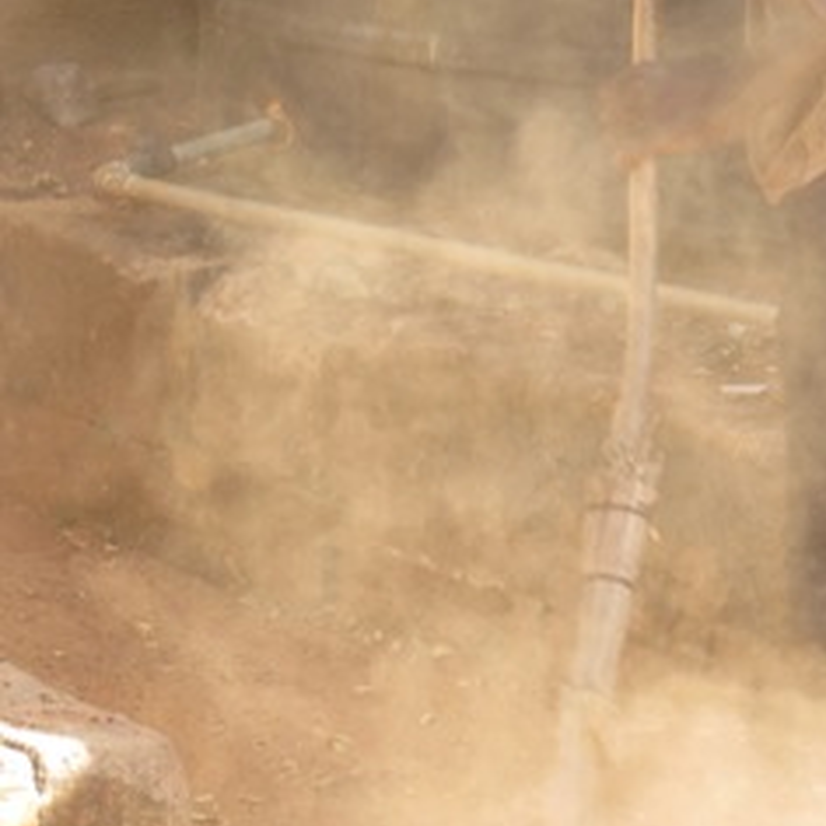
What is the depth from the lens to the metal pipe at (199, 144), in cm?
1109.9
